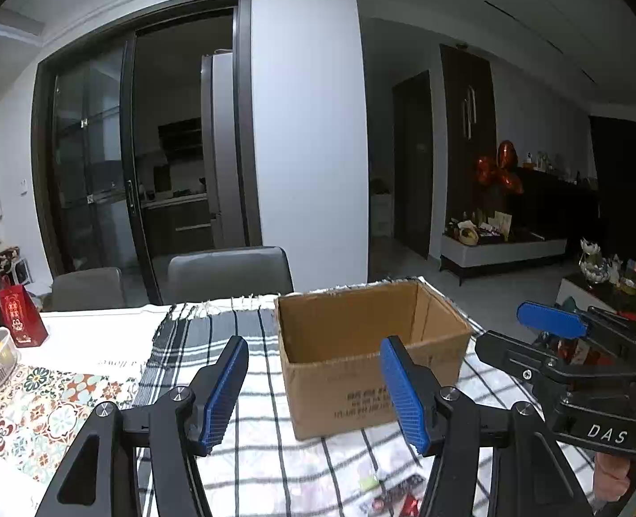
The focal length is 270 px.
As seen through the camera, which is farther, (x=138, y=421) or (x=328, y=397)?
(x=328, y=397)

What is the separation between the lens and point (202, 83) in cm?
130.4

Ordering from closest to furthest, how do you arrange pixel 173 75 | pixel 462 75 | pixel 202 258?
1. pixel 202 258
2. pixel 462 75
3. pixel 173 75

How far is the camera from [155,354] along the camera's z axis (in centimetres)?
47.3

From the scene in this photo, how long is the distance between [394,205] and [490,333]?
11.875 ft

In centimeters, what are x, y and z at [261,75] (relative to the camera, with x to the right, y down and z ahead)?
(-28.0, -93.0, 114.1)

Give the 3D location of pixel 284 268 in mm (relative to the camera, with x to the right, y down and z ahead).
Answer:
(-94, 27, 766)

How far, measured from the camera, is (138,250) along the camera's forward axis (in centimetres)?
140.0

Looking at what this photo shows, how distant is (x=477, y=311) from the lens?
1.820 metres

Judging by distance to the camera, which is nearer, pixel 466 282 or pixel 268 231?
pixel 268 231

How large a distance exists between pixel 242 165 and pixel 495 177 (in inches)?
90.78

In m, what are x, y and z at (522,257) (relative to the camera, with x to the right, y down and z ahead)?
(2.122, -0.037, 2.268)

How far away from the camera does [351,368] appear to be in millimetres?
264

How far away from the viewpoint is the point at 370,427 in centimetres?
32.4

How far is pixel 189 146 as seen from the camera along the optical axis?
302.4 cm

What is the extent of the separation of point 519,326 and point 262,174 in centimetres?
200.0

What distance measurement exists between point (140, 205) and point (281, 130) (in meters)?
0.931

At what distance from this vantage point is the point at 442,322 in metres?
0.356

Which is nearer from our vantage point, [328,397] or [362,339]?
[328,397]

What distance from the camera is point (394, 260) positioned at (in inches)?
113.40

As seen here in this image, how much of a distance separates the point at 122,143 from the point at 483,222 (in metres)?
3.033

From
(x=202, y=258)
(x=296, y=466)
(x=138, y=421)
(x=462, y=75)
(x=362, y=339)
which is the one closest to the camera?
(x=138, y=421)

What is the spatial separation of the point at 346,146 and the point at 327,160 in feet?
0.412
